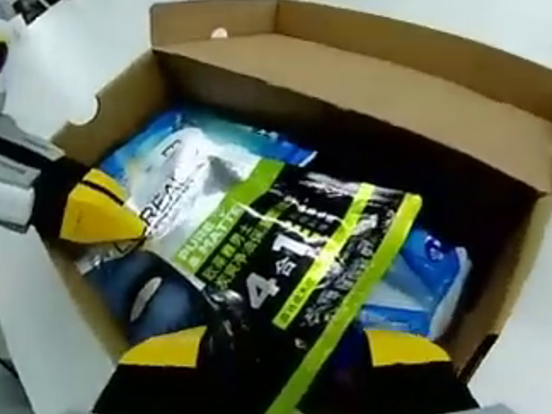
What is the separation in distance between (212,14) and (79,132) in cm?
15.9

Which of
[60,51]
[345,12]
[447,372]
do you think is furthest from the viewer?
[60,51]

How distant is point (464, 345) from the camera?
11.4 centimetres

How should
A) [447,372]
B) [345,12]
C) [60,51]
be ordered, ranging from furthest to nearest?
[60,51] → [345,12] → [447,372]

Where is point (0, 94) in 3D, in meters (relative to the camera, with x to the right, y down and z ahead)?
(-0.175, -0.066, 0.170)

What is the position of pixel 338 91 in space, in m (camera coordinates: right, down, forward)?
(0.034, -0.064, 0.189)

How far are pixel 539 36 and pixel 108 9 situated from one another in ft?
2.839

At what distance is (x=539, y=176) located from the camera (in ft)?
0.400

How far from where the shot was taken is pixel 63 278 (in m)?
0.155

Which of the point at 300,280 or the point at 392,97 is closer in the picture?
the point at 300,280

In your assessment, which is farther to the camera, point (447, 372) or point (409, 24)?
point (409, 24)

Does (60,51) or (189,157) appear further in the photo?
(60,51)

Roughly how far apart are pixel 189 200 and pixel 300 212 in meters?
0.068

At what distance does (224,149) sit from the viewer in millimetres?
219

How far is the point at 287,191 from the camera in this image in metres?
0.172

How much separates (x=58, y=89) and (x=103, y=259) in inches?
18.96

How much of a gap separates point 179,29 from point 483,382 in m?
0.338

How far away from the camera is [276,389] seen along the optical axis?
115 millimetres

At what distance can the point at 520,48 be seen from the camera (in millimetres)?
274

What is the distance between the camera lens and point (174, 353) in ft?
0.305

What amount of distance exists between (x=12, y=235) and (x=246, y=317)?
34.4 cm

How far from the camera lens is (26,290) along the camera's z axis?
0.279m

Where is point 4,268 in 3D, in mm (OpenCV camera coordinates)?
(-294, 74, 305)
